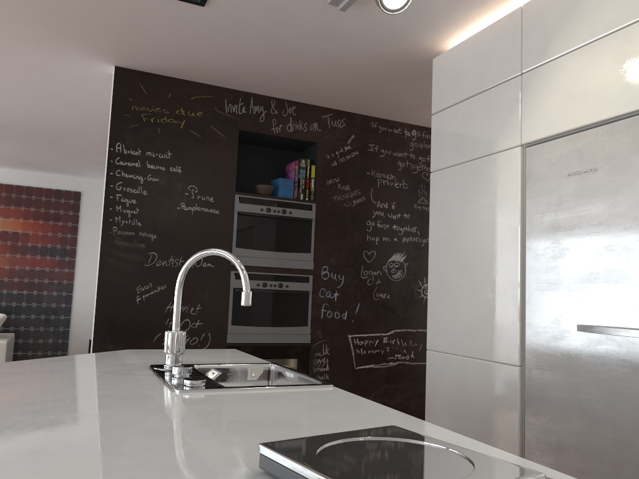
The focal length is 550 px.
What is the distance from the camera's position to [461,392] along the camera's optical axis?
2.54 meters

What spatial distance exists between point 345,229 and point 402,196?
0.56 metres

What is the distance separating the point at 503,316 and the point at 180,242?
2.03 meters

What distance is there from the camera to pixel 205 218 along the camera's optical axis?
355 centimetres

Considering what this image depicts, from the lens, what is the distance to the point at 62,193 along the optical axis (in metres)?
6.85

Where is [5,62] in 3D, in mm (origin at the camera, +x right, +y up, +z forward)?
(-1934, 1089, 3407)

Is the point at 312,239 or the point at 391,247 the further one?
the point at 391,247

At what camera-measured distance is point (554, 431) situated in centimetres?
207

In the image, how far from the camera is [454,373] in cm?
259

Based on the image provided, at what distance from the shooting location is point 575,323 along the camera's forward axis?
6.63 ft

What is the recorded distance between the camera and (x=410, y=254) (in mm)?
4192

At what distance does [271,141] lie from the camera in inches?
155

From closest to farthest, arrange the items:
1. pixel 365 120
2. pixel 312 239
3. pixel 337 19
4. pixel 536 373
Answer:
pixel 536 373 < pixel 337 19 < pixel 312 239 < pixel 365 120

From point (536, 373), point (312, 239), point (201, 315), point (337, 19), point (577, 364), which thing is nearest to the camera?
point (577, 364)

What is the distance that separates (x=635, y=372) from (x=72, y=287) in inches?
255

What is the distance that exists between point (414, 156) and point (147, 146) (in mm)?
1989

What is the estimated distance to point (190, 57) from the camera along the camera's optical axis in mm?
3221

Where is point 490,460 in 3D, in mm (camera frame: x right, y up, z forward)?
(240, -311, 778)

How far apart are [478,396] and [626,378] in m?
0.73

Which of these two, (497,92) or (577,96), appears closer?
(577,96)

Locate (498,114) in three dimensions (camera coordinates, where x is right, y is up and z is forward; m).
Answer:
(0.80, 0.56, 2.46)

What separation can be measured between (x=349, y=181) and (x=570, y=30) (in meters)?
2.06
